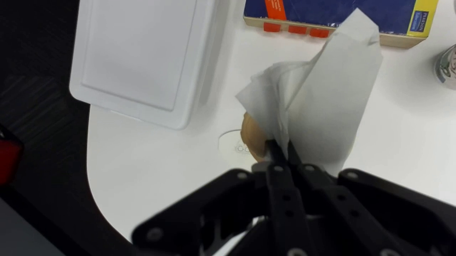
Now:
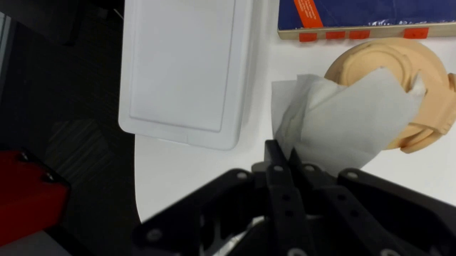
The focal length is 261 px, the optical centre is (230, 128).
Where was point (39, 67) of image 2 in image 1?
out of view
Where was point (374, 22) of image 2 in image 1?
[332, 24]
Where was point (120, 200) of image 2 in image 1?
[77, 165]
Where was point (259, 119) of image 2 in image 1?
[217, 102]
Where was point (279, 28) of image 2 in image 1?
[245, 14]
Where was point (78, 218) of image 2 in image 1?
[30, 180]
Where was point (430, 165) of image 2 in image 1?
[362, 163]
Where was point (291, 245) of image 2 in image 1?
on the gripper
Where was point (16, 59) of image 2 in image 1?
out of view
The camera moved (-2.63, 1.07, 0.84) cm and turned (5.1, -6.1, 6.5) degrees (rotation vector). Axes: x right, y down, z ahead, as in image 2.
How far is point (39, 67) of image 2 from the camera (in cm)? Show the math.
Same point in image 1: out of view, so can't triangulate
Depth by eye ≈ 177.9 cm
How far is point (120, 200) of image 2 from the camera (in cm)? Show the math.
Same point in image 1: (77, 165)
Lens distortion: small
Corrected for the turn = (77, 165) rotated by (-5.1, 6.1, -6.5) degrees = (116, 201)
Shift in x = 116 - 120 = -4 px, too small to triangulate
Depth by eye ≈ 163.3 cm
